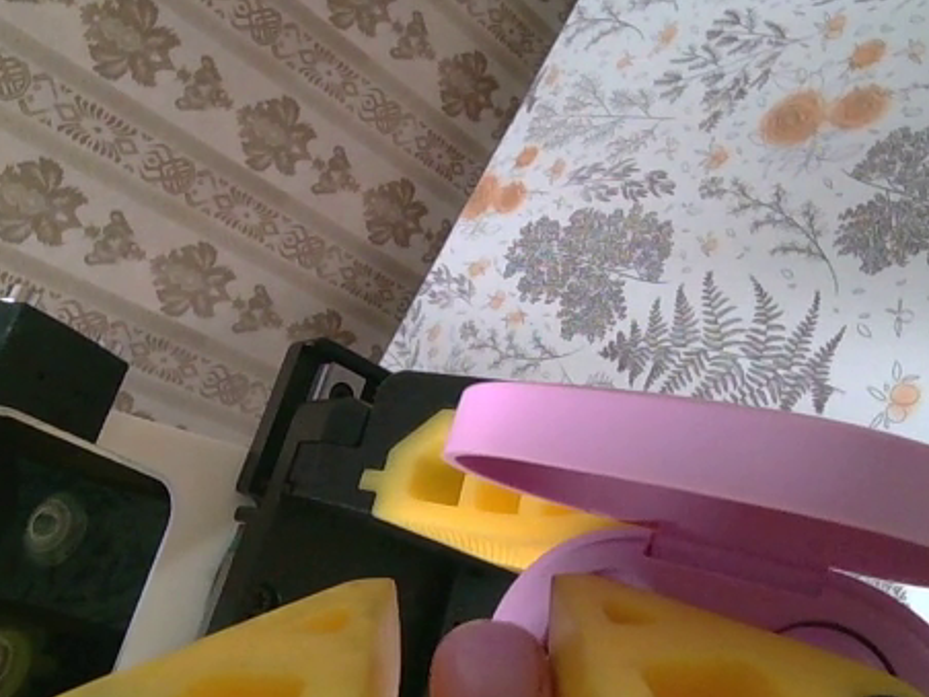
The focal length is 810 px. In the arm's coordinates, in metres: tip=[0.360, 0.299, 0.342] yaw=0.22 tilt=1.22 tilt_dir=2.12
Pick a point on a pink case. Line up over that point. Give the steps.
Pink case: pixel (874, 502)
Spot straight below the gripper: (476, 613)
Error right in the image ≈ 0.047 m
Error up in the image ≈ -0.003 m
Image right, in the arm's axes = (cos(yaw), sin(yaw)) = (cos(0.22), sin(0.22)) = (0.976, 0.218)
Image up, in the arm's axes = (-sin(yaw), cos(yaw)) = (-0.218, 0.976)
Move = error right × image right + error up × image up = 0.047 × (0.976, 0.218) + (-0.003) × (-0.218, 0.976) = (0.047, 0.007) m
Goal = tip + move = (0.360, 0.299) + (0.047, 0.007) = (0.407, 0.306) m
Distance to move = √(0.047² + 0.007²) = 0.048 m
Lined up already (within 0.02 m)? 0.048 ≥ 0.02, so no
